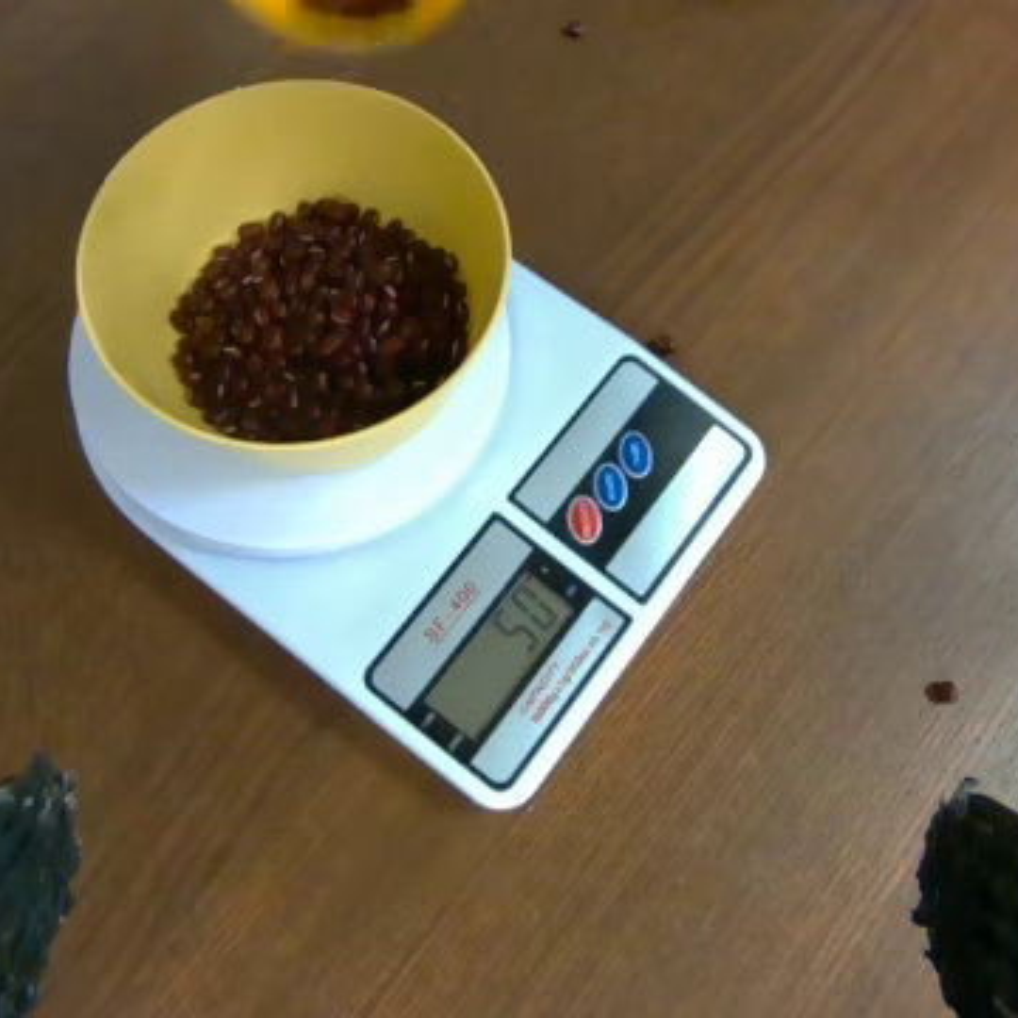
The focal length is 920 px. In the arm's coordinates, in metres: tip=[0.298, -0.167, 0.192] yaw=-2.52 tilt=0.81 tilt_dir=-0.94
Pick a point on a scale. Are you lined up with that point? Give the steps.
Scale: at (453, 665)
Spot straight below the gripper: (516, 842)
Error right in the image ≈ -0.020 m
Error up in the image ≈ 0.051 m
Image right, in the arm's axes = (cos(yaw), sin(yaw)) = (cos(-2.52), sin(-2.52)) = (-0.813, -0.582)
Image up, in the arm's axes = (-sin(yaw), cos(yaw)) = (0.582, -0.813)
Move = error right · image right + error up · image up = -0.020 · (-0.813, -0.582) + 0.051 · (0.582, -0.813) = (0.046, -0.030) m
Goal = tip + move = (0.298, -0.167) + (0.046, -0.030) = (0.344, -0.197) m
Distance to move = √(0.046² + (-0.030)²) = 0.055 m
Lined up (within 0.02 m)? 0.055 ≥ 0.02, so no
